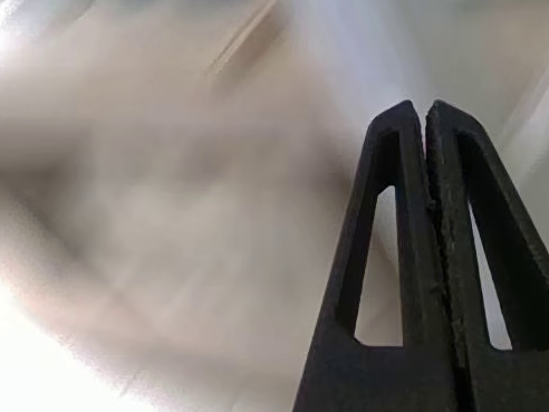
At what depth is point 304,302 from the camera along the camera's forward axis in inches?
44.56

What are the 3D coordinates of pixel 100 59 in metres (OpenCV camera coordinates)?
(-0.225, -0.194, 0.978)

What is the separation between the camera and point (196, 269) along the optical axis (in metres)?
1.270

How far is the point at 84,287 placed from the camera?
5.010ft

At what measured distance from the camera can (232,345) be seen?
1272 mm

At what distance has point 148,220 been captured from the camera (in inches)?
52.05

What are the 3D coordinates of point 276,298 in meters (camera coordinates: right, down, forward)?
(0.005, 0.146, 1.180)

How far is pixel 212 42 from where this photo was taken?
0.868 m

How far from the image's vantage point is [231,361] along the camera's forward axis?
51.67 inches

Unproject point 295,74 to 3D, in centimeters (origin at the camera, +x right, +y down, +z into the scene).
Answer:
(2.2, -13.4, 73.2)

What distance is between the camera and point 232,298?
1.250 m

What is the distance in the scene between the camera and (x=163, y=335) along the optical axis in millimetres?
1390

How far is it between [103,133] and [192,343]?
0.509m
